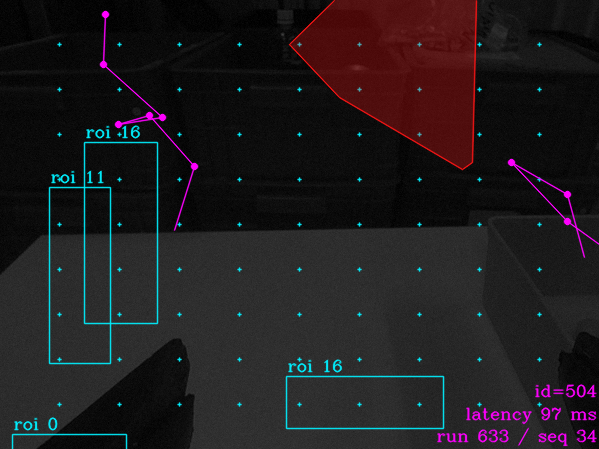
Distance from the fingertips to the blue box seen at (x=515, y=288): 33.2cm.
